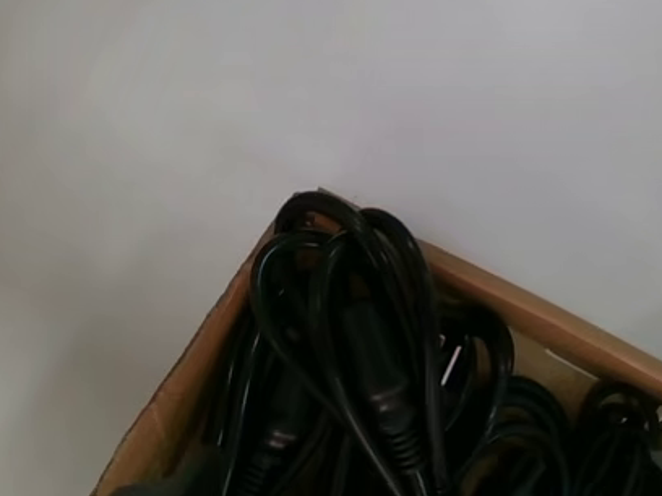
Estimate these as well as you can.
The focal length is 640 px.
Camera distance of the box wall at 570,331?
Approximately 242 mm.
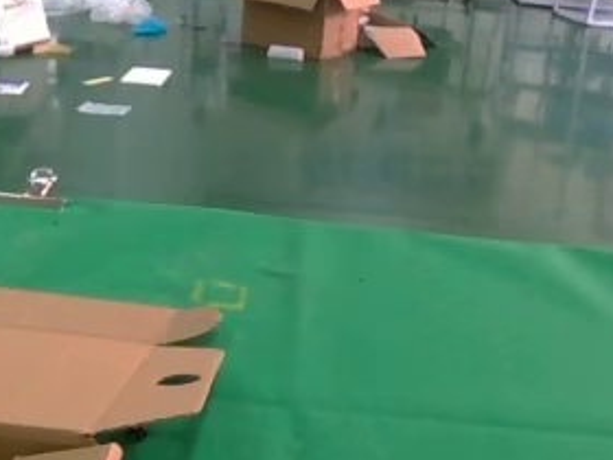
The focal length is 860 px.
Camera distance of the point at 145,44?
Approximately 4069 mm.
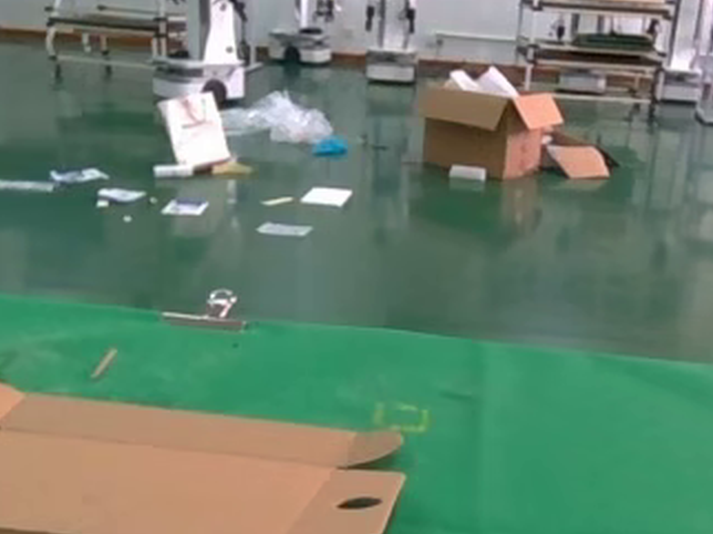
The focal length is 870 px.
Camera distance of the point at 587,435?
Approximately 599 mm.
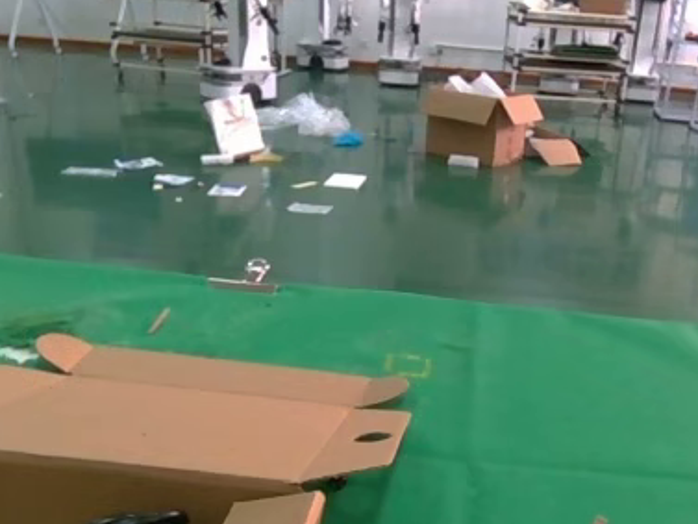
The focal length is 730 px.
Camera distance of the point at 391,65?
Approximately 5935 mm.
